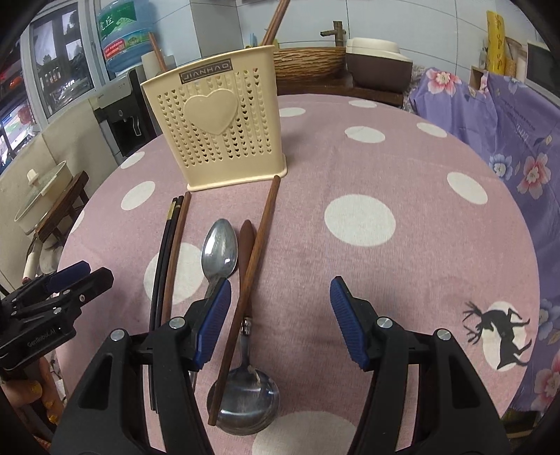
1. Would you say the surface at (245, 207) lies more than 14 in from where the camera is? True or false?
false
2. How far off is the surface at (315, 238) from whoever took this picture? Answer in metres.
Somewhere near 0.189 m.
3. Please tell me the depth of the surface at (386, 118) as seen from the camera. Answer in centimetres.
37.4 cm from the camera.
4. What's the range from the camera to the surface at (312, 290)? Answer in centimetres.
That's 15.7 cm.
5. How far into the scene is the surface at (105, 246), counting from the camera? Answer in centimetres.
Approximately 21.9 cm.
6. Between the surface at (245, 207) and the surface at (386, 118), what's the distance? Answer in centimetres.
About 36.6 cm.
